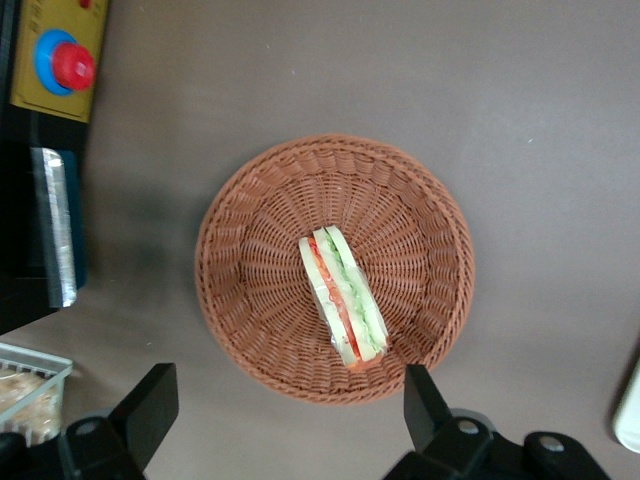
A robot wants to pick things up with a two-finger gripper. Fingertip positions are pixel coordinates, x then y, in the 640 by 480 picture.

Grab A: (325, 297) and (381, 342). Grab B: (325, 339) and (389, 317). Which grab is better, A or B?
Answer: B

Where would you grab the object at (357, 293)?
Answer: [[318, 332], [388, 304]]

